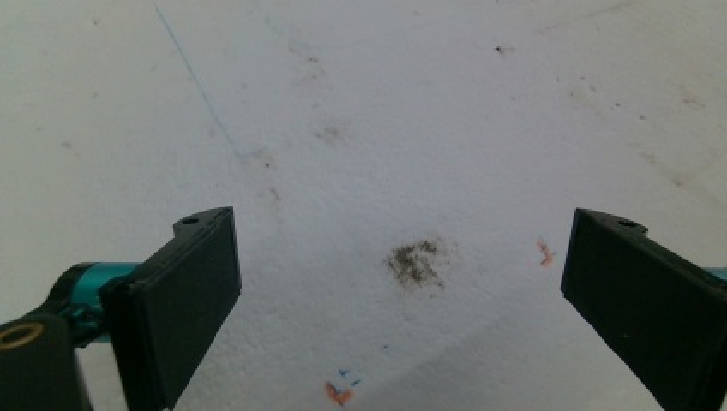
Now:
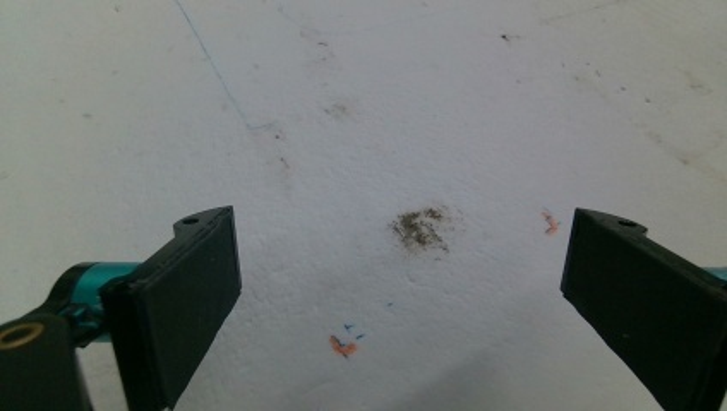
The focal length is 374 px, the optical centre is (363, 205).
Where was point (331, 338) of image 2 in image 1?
[327, 385]
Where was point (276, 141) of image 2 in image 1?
[267, 170]
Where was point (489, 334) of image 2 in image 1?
[485, 376]
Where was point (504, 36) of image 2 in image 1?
[498, 49]
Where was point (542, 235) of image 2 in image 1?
[538, 267]
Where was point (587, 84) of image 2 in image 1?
[582, 101]
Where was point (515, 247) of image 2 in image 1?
[510, 281]
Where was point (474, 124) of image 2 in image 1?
[468, 146]
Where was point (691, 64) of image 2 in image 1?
[685, 76]
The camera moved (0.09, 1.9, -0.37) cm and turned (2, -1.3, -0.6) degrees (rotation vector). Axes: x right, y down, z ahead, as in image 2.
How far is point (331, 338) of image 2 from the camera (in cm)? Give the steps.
Match in image 1: (327, 385)
Lens distortion: small
With the camera's turn undone = (327, 385) rotated by (-2, 1.3, 0.6) degrees = (333, 401)
Parallax in y = 401 − 338 = 63 px
Pixels from centre = 401 − 205 = 196 px
Depth = (focal length × move down − pixels from centre × move ahead) / parallax = (374 × 1.9 − 196 × (-0.37)) / 63 = (710.6 − (-72.52)) / 63 = 783.12 / 63 = 12.4 cm
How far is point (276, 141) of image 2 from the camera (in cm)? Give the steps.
Match in image 1: (267, 170)
Lens distortion: small
With the camera's turn undone = (267, 170) rotated by (-2, 1.3, 0.6) degrees = (277, 182)
Parallax in y = 182 − 141 = 41 px
Pixels from centre = 182 − 205 = -23 px
Depth = (focal length × move down − pixels from centre × move ahead) / parallax = (374 × 1.9 − (-23) × (-0.37)) / 41 = (710.6 − 8.51) / 41 = 702.09 / 41 = 17.1 cm
